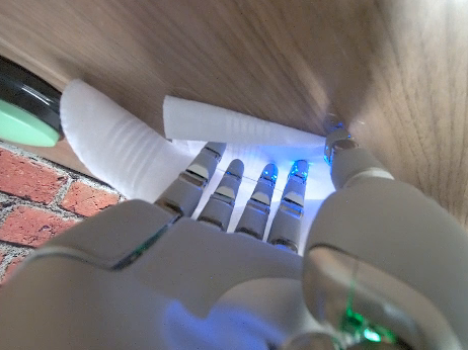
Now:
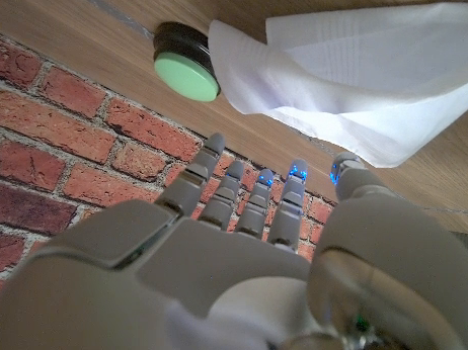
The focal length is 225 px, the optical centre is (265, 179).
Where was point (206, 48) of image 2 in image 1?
[32, 92]
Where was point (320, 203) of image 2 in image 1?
hidden
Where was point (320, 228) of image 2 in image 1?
hidden
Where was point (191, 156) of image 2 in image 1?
[50, 195]
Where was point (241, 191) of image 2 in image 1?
hidden
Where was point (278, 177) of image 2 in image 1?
hidden
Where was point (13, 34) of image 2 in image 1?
out of view
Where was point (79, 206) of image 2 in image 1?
out of view
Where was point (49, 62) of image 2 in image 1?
out of view
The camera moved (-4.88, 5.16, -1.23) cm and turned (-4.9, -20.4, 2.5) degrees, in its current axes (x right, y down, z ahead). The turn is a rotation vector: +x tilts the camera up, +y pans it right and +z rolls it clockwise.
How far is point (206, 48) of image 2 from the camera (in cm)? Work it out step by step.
Same point in image 1: (32, 92)
Lens distortion: small, but non-square pixels can throw off triangulation
Estimated depth ≈ 22.6 cm
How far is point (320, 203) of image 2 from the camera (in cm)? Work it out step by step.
Same point in image 1: hidden, so can't triangulate
Estimated depth ≈ 75.4 cm
